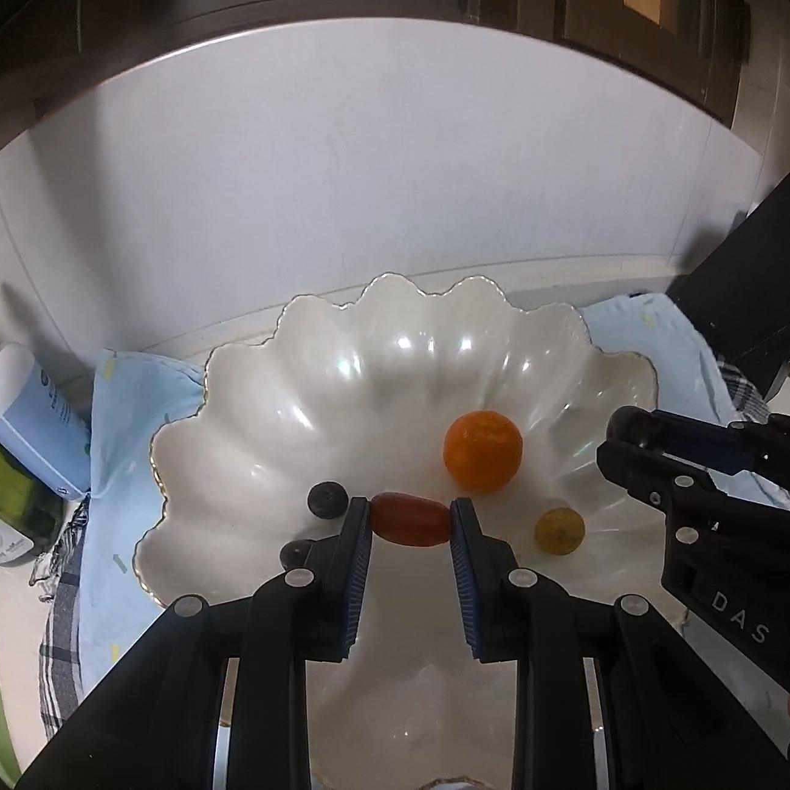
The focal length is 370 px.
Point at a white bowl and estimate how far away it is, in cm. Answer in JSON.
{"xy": [355, 393], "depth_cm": 24.4}
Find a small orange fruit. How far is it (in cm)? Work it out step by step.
Pixel: (483, 442)
Endpoints: (483, 411), (483, 492)
Apparent size = 492 − 411 = 81 px
Physical size ≈ 4.5 cm
Distance from the camera = focal length × physical size / apparent size = 370 × 4.5 / 81 = 20.6 cm
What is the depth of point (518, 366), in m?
0.24
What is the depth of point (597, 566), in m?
0.17
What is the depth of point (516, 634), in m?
0.06
